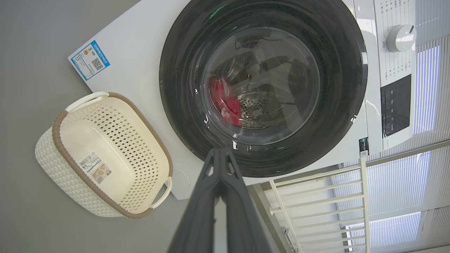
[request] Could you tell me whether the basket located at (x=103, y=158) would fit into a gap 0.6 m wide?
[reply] yes
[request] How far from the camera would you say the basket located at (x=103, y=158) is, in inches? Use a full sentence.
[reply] The estimated depth of the basket located at (x=103, y=158) from the camera is 18.0 in.
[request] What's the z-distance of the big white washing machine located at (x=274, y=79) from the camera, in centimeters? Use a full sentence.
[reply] Measured from the camera, the big white washing machine located at (x=274, y=79) is 43.4 cm away.
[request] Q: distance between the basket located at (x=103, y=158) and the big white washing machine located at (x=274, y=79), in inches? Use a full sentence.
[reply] The basket located at (x=103, y=158) and the big white washing machine located at (x=274, y=79) are 19.8 in apart.
